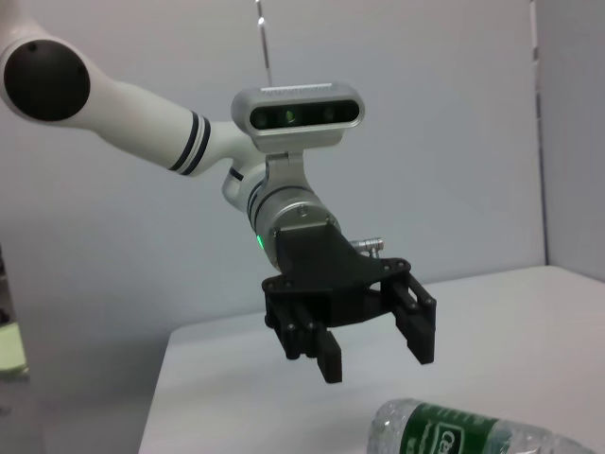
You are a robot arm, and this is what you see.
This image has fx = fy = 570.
Question: How far back from the lens is the point at (206, 391)? I need it in metres. Answer in JSON.
Answer: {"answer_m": 0.604}

Question: Depth to the point at (539, 225), please. I need it in metres. Answer in JSON.
Answer: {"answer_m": 0.921}

Question: dist the point at (564, 376) to the point at (420, 144)? I need it in metres. Answer in JSON.
Answer: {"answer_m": 0.423}

Question: How much distance separates the camera from the point at (135, 365)? I need it in metres. Answer in JSON.
Answer: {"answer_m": 0.839}

Question: How far from the point at (539, 225) is the point at (206, 391)? I need it in metres. Answer in JSON.
Answer: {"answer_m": 0.597}

Question: please estimate depth for the point at (350, 411)
I need it in metres. Answer in JSON.
Answer: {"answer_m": 0.520}

